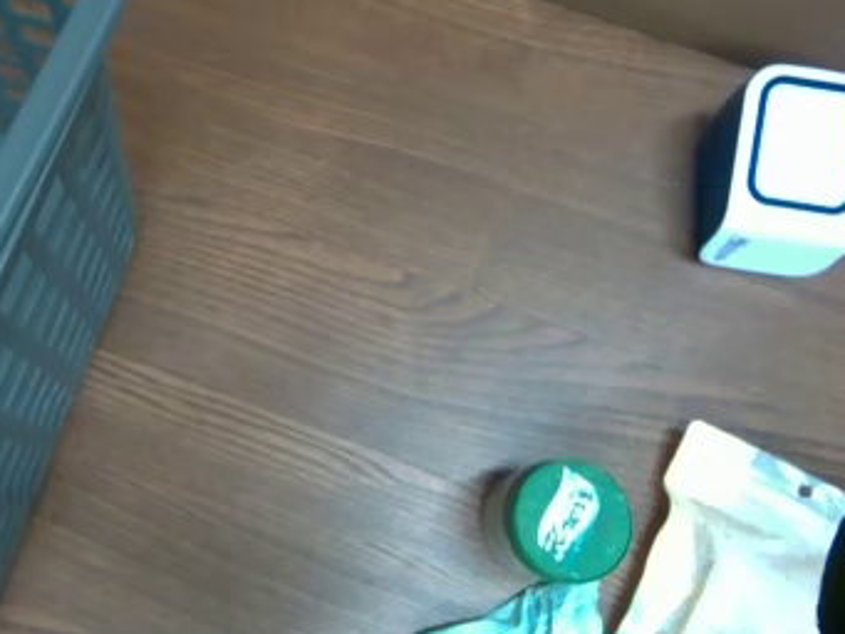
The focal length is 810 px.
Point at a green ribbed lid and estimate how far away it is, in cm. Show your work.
Location: (566, 513)
Edge pixels: (506, 521), (630, 521)
Span in pixels = 630 - 506 = 124 px
Real span ≈ 6.8 cm
Distance from the camera = focal length × real span / span in pixels = 810 × 6.8 / 124 = 44.4 cm
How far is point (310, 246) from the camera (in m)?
0.564
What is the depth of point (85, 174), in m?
0.374
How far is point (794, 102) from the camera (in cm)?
51.9
